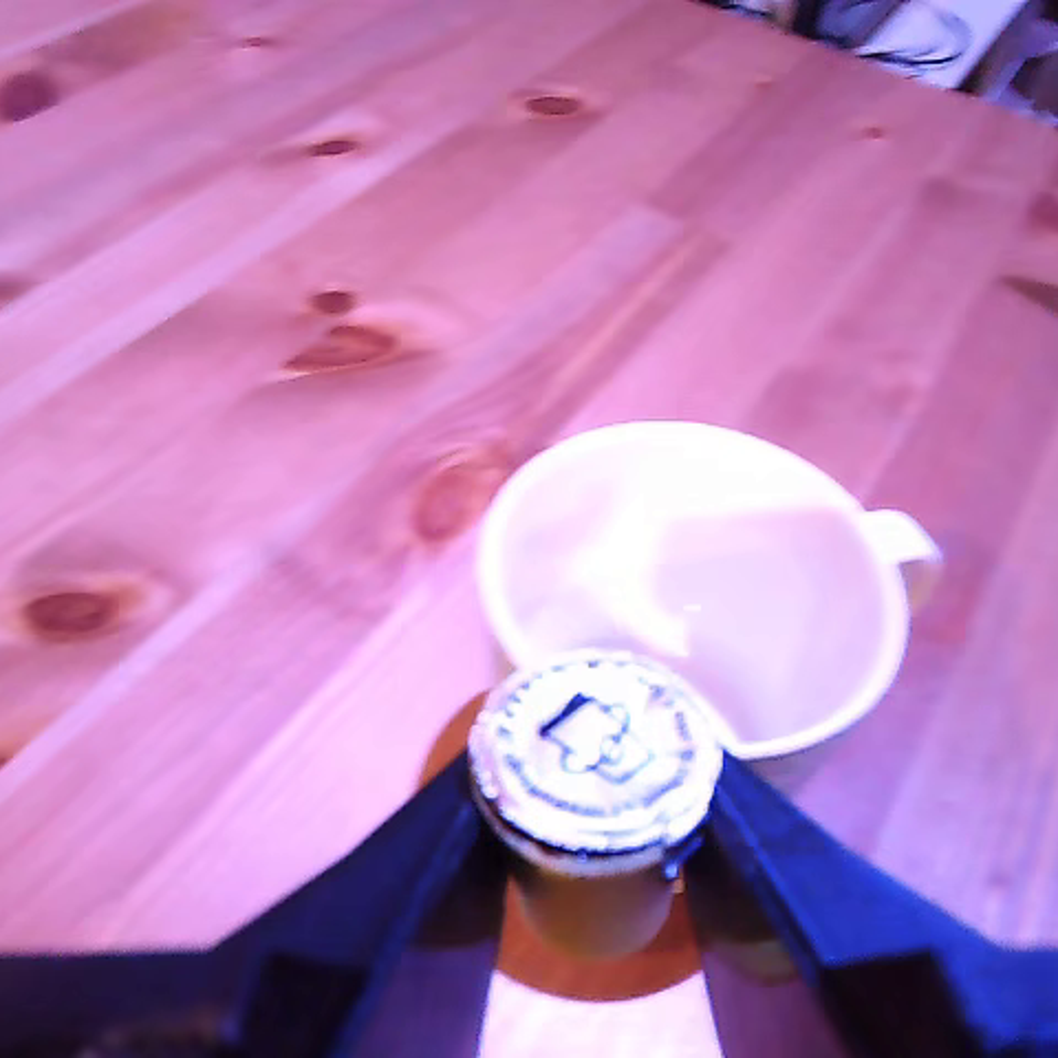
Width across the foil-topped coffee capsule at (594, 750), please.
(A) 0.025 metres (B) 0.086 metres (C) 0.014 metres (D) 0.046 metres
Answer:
A
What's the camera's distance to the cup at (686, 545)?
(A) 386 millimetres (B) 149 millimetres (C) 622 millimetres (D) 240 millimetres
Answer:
D
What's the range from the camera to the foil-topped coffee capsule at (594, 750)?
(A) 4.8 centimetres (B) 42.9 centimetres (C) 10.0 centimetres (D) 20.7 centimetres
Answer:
C
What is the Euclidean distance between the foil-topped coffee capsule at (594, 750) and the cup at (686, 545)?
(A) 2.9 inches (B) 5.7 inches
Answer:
B
